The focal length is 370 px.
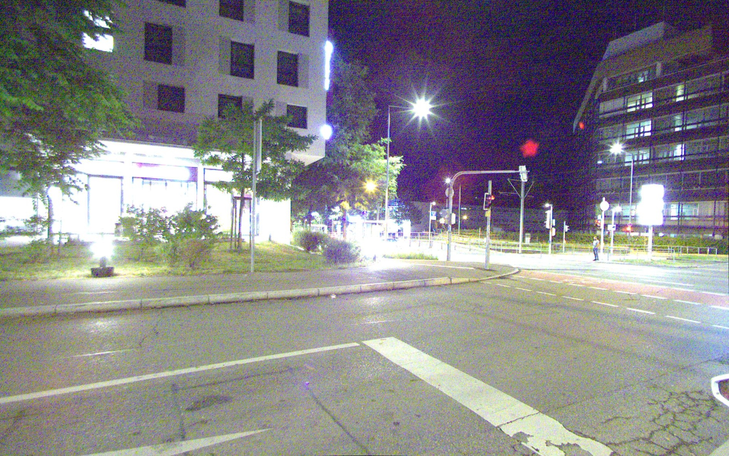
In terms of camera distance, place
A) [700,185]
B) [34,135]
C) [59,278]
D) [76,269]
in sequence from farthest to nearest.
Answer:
[700,185] > [34,135] > [76,269] > [59,278]

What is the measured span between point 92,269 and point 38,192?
2500mm

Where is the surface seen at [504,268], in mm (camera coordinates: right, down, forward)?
(5170, 1384, 14121)

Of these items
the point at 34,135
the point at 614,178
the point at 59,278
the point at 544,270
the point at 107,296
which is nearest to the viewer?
the point at 107,296

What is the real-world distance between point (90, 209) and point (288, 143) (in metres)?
10.9

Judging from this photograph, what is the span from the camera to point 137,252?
35.8ft

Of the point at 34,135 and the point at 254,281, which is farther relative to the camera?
the point at 34,135

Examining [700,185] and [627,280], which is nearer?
[627,280]

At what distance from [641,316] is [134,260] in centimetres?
1177

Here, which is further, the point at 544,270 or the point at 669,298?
the point at 544,270

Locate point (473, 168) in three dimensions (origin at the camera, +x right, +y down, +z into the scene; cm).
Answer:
(658, -373, 2315)

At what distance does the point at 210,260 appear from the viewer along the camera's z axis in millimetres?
11112

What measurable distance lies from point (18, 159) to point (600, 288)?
1439 cm

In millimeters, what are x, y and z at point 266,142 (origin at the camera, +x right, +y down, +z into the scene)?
(-3882, -3245, 14356)

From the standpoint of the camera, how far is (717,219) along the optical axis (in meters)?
46.4

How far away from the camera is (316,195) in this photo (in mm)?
37184

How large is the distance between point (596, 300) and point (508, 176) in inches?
1252

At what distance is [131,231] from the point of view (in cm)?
1021

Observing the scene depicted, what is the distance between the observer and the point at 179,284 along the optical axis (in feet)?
24.3

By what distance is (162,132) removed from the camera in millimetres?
18708

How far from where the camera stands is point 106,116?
341 inches

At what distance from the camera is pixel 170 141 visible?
16.3 m

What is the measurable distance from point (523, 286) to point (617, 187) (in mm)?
56931
